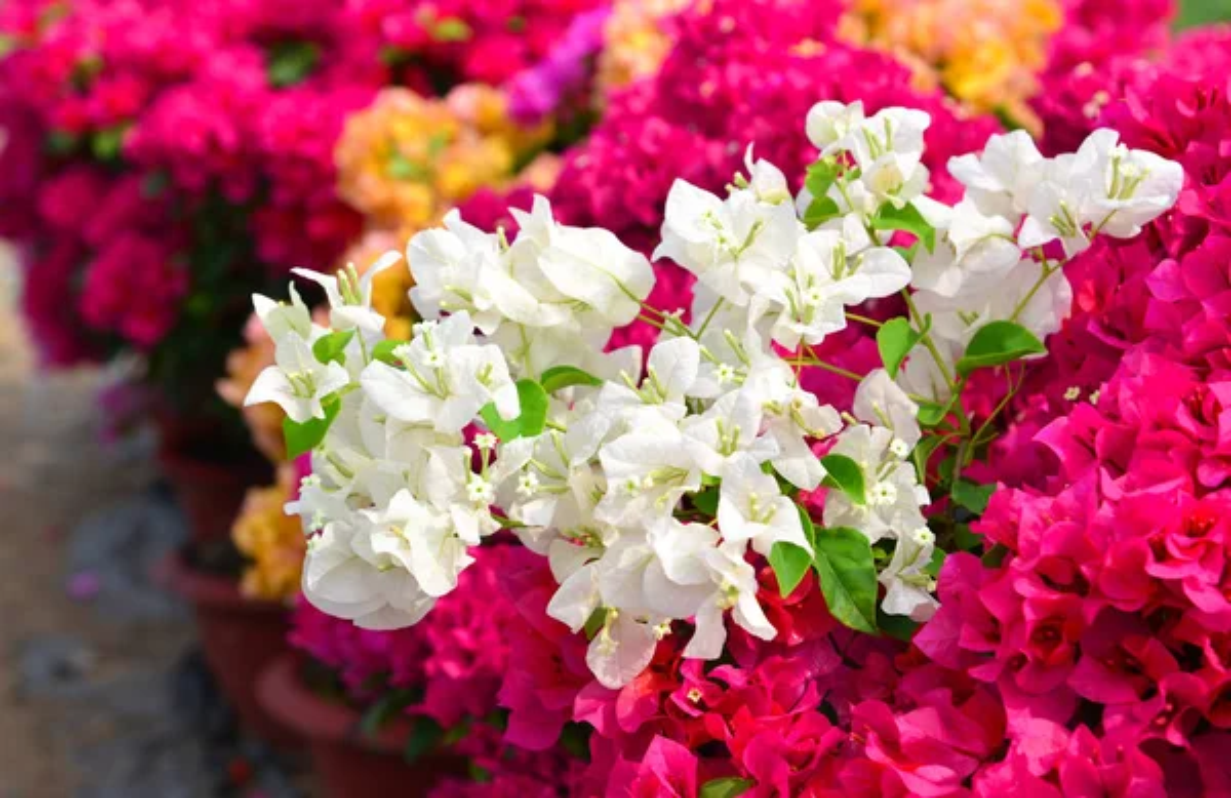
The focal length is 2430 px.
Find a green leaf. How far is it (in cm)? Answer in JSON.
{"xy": [848, 577], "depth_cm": 96.2}
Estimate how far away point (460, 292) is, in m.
0.98
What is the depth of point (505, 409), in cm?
94.0
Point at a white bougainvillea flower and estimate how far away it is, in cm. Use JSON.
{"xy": [442, 378], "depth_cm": 94.5}
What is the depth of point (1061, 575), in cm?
91.6
